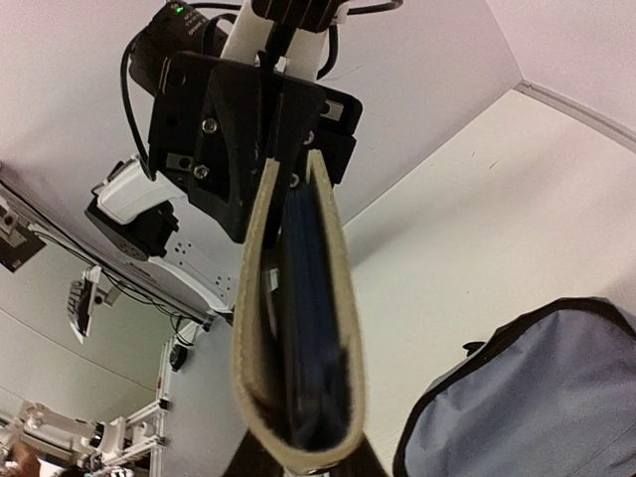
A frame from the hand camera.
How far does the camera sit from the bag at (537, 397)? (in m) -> 0.270 m from the camera.
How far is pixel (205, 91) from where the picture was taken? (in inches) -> Somewhere near 5.4 in.
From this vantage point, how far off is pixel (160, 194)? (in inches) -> Pixel (160, 194) sits about 13.2 in away.
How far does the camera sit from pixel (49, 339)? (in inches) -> It's about 56.3 in away.
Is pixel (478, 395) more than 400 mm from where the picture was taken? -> No
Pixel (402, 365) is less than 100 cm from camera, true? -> Yes
